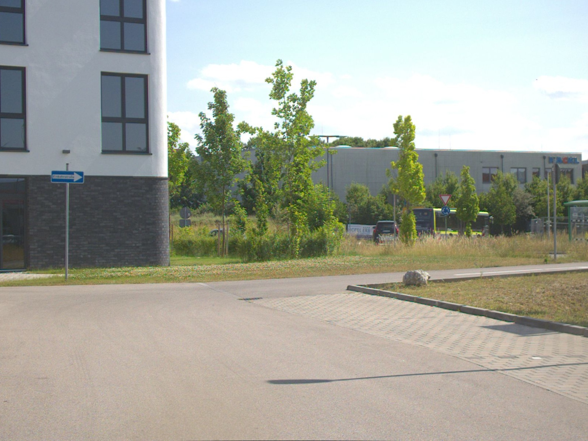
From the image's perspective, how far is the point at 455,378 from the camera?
489 inches

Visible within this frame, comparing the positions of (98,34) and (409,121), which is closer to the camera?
(98,34)

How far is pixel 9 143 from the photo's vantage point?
3751 cm

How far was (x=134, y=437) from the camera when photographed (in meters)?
8.76

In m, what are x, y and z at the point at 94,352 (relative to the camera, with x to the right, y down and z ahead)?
(-2.31, 1.53, 14.58)

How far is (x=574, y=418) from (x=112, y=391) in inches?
159

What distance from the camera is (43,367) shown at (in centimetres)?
1295

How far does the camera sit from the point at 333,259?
38.5m

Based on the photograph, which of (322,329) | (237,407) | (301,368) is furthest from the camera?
(322,329)

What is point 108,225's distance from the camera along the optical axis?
39051mm

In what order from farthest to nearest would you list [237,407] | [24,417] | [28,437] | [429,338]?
[429,338], [237,407], [24,417], [28,437]

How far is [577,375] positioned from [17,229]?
27.5 m

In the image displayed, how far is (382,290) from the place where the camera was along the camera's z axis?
26063mm

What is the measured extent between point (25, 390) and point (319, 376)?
2.93 metres

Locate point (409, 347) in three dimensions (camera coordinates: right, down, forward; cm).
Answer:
(144, 157, 1576)

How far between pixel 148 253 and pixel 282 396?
1148 inches

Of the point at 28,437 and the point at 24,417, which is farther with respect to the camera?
the point at 24,417

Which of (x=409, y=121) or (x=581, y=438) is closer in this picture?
(x=581, y=438)

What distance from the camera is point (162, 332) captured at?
57.2 ft

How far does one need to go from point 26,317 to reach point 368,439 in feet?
39.5

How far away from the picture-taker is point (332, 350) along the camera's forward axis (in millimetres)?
15233

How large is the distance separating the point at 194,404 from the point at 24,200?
2869 centimetres

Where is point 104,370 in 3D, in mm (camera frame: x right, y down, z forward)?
(-1914, 1510, 12738)
